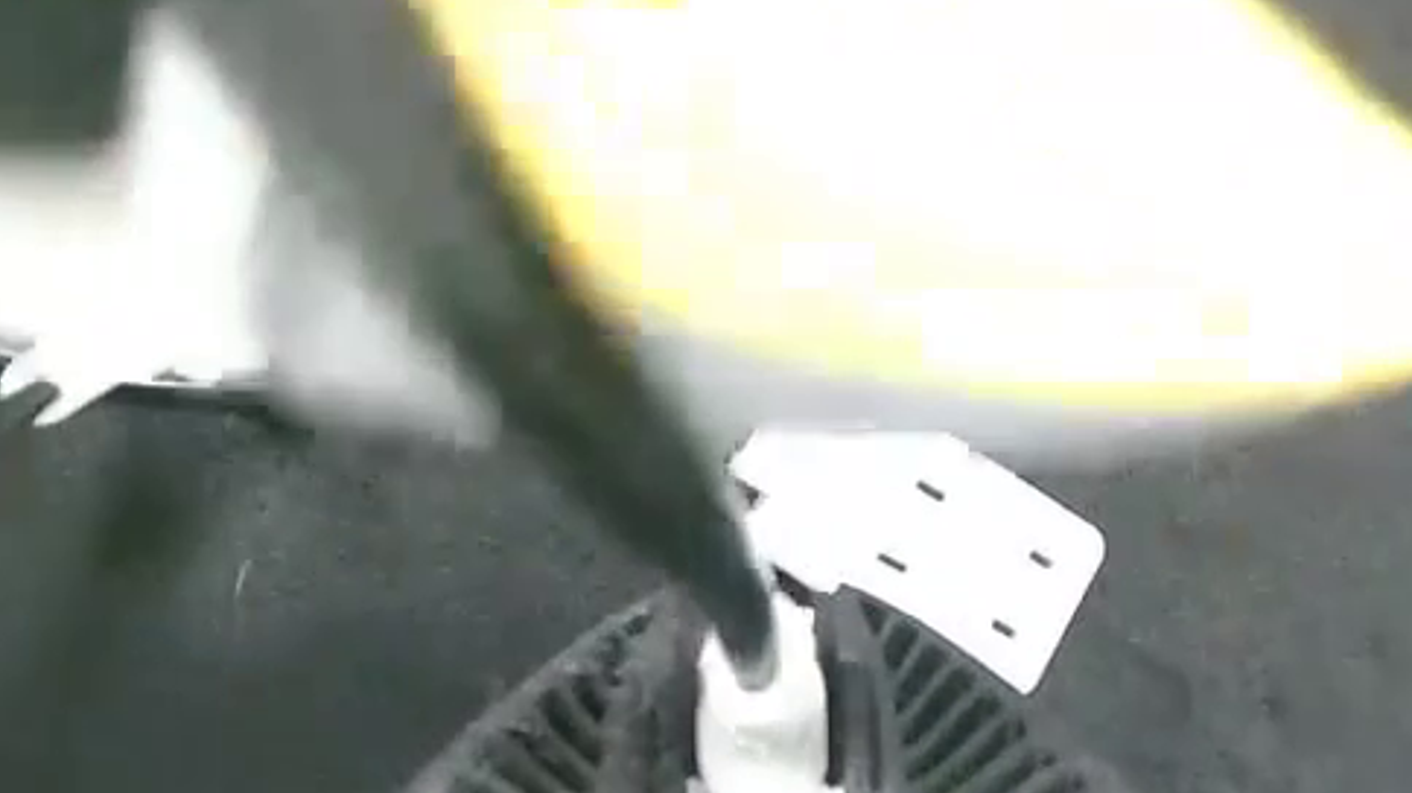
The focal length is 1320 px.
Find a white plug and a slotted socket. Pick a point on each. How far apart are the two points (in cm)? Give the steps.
White plug: at (762, 782), depth: about 12.4 cm
Slotted socket: at (920, 540), depth: about 21.2 cm
Offset in the image plane: about 2.5 cm
Depth offset = 21.2 - 12.4 = 8.8 cm
Distance = sqrt(offset in the image plane^2 + depth offset^2) = sqrt(2.5^2 + 8.8^2) = 9.1 cm
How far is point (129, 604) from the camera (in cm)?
19.0
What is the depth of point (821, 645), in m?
0.125
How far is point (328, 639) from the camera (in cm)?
19.6
